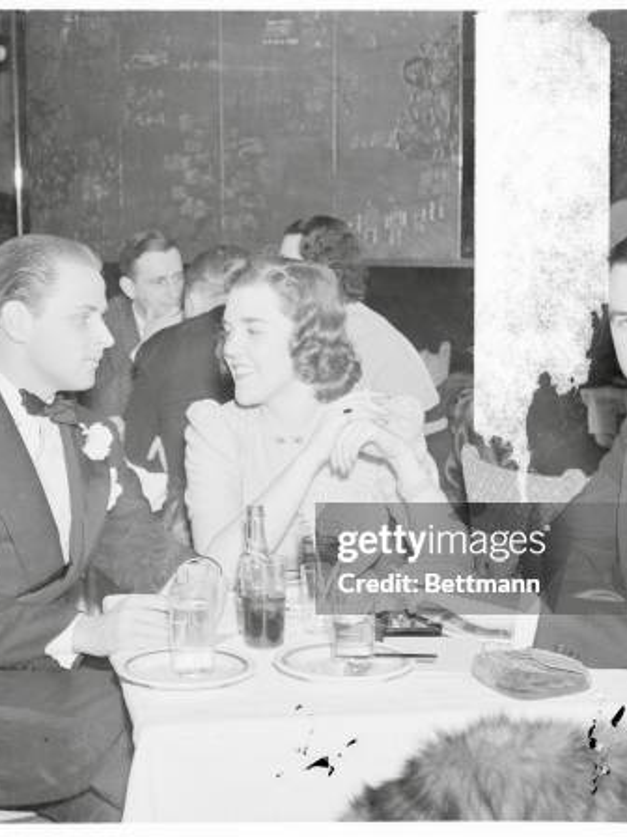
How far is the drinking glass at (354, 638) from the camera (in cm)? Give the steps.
Edges: (353, 615), (353, 667)
Actual size ≈ 9.9 cm
Size in the image = 667 − 615 = 52 px
Focal length ≈ 1330 px
Distance = focal length × actual size ÷ size in the image = 1330 × 9.9 ÷ 52 = 253.2 cm
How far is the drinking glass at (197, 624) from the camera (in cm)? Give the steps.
Edges: (193, 557), (193, 675)
Actual size ≈ 21.9 cm
Size in the image = 675 − 557 = 118 px
Distance = focal length × actual size ÷ size in the image = 1330 × 21.9 ÷ 118 = 246.8 cm
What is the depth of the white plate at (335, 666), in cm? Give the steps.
Edges: (274, 662), (412, 663)
Actual size ≈ 25.1 cm
Size in the image = √((412 − 274)² + (663 − 662)²) = 138 px
Distance = focal length × actual size ÷ size in the image = 1330 × 25.1 ÷ 138 = 241.9 cm
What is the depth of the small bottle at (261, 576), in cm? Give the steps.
Edges: (260, 506), (260, 649)
Actual size ≈ 27.7 cm
Size in the image = 649 − 506 = 143 px
Distance = focal length × actual size ÷ size in the image = 1330 × 27.7 ÷ 143 = 257.6 cm
